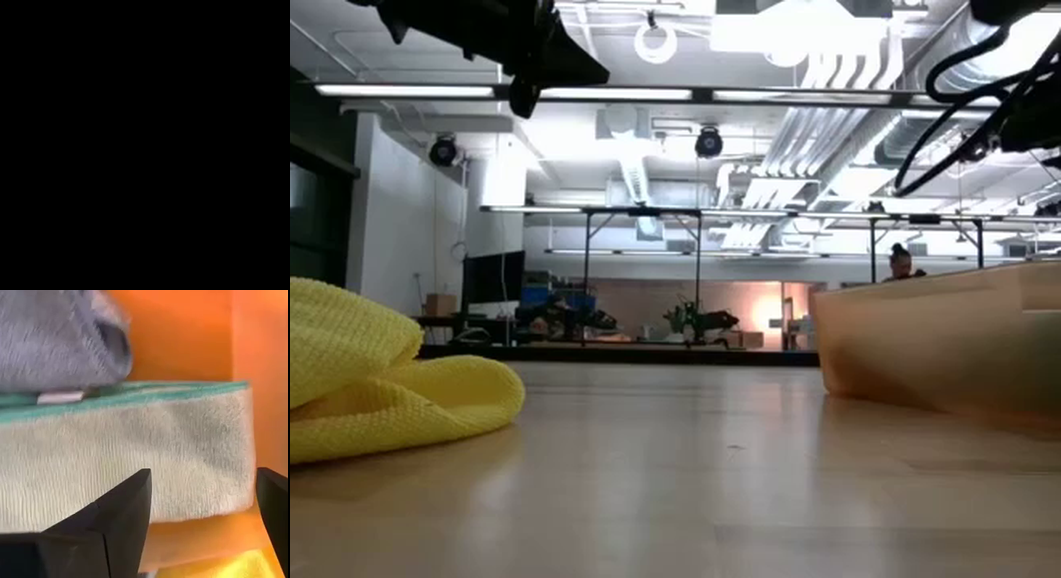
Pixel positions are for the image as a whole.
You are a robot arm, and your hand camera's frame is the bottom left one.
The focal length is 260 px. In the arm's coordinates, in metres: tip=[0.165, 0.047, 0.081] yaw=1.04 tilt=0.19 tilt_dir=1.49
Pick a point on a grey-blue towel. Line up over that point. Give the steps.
Grey-blue towel: pixel (18, 338)
Going straight down, the gripper lands at: (183, 442)
Gap right in the image ~ -0.085 m
Gap up in the image ~ 0.058 m
Image right, in the arm's axes = (cos(yaw), sin(yaw)) = (cos(1.04), sin(1.04)) = (0.506, 0.862)
Image up, in the arm's axes = (-sin(yaw), cos(yaw)) = (-0.862, 0.506)
Move = gap right * image right + gap up * image up = -0.085 * (0.506, 0.862) + 0.058 * (-0.862, 0.506) = (-0.093, -0.044) m
New position = tip + move = (0.165, 0.047) + (-0.093, -0.044) = (0.072, 0.003) m
Length of the move = sqrt((-0.093)**2 + (-0.044)**2) = 0.103 m
Already lined up (within 0.02 m)? 0.103 >= 0.02, so no
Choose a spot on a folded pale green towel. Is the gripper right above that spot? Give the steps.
Folded pale green towel: pixel (82, 459)
Going straight down, the gripper lands at: (183, 442)
Gap right in the image ~ -0.059 m
Gap up in the image ~ -0.006 m
Image right, in the arm's axes = (cos(yaw), sin(yaw)) = (cos(1.04), sin(1.04)) = (0.506, 0.862)
Image up, in the arm's axes = (-sin(yaw), cos(yaw)) = (-0.862, 0.506)
Move = gap right * image right + gap up * image up = -0.059 * (0.506, 0.862) + (-0.006) * (-0.862, 0.506) = (-0.025, -0.054) m
New position = tip + move = (0.165, 0.047) + (-0.025, -0.054) = (0.140, -0.007) m
Length of the move = sqrt((-0.025)**2 + (-0.054)**2) = 0.060 m
Lined up (within 0.02 m)? 0.060 >= 0.02, so no
